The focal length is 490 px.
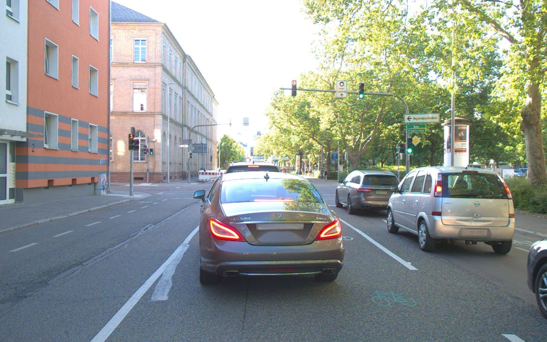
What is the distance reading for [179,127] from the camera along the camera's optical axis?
176 ft

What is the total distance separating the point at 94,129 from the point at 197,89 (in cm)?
4194

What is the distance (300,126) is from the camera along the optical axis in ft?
223

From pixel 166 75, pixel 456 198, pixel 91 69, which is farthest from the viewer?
pixel 166 75

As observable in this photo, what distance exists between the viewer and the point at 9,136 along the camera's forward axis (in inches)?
648

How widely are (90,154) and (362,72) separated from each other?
91.3 ft

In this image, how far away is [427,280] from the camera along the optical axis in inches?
271

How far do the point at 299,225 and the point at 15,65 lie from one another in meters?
15.3

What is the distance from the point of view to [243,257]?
18.4 ft

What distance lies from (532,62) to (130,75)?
3485 cm

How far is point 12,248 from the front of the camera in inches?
378

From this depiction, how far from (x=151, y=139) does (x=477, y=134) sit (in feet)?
105

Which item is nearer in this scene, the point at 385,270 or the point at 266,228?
the point at 266,228

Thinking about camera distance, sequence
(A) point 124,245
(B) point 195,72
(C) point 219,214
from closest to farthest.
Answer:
1. (C) point 219,214
2. (A) point 124,245
3. (B) point 195,72

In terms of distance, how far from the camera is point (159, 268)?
7.56m

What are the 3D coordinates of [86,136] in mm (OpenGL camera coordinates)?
(-8968, 1576, -23568)

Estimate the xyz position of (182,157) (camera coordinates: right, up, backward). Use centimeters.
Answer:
(-1037, 150, -5585)

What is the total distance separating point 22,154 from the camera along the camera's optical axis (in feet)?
58.5

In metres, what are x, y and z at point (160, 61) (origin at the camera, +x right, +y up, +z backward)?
(-10.10, 9.33, -44.00)

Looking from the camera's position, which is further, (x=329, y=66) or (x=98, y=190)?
(x=329, y=66)

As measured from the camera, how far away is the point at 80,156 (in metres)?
22.9

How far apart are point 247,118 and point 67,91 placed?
27.4 metres

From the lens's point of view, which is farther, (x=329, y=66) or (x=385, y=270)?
(x=329, y=66)
